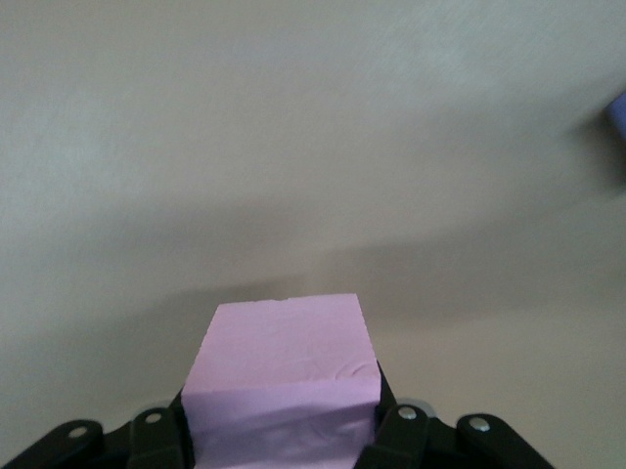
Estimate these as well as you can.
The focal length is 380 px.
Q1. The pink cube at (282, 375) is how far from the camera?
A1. About 11.3 centimeters.

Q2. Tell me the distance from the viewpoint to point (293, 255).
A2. I'd say 25.7 centimeters.

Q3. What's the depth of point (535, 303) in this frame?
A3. Around 27.2 centimeters.

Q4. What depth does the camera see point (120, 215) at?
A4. Point (120, 215) sits about 24.6 centimeters away.

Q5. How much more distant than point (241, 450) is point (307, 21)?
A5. Something like 10.7 centimeters.

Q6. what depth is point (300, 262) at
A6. 25.9 centimeters, roughly.

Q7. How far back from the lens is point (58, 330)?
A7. Point (58, 330) sits about 26.6 centimeters away.

